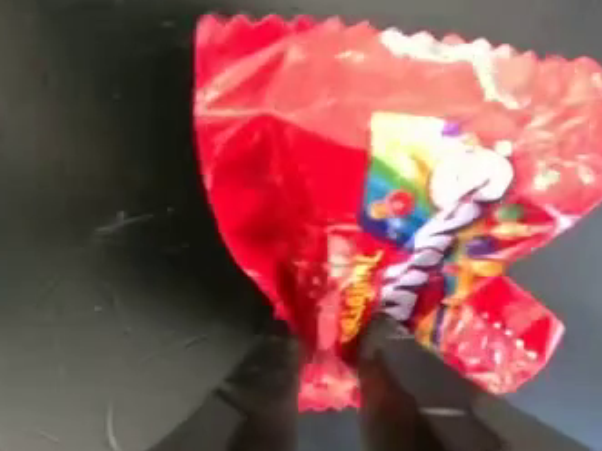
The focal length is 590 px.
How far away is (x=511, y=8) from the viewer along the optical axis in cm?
10.3

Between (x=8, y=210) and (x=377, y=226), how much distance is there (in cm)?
6.1

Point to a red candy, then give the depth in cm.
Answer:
(415, 220), 8.5 cm

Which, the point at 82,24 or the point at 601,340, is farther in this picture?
the point at 601,340

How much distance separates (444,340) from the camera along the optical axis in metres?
0.105

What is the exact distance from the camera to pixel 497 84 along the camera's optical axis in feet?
0.265

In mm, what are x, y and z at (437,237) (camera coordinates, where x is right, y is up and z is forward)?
(20, -2, 88)

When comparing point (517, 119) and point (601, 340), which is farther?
point (601, 340)

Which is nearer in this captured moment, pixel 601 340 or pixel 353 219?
pixel 353 219

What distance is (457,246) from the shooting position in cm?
9.1

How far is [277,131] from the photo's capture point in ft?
0.259

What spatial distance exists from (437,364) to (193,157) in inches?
2.02

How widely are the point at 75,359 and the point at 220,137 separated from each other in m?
0.054

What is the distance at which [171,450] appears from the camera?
0.196 ft

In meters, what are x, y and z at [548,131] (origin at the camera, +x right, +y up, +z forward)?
(0.033, 0.013, 0.082)

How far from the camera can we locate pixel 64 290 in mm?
102

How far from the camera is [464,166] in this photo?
0.082m

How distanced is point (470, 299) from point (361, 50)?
0.047 meters
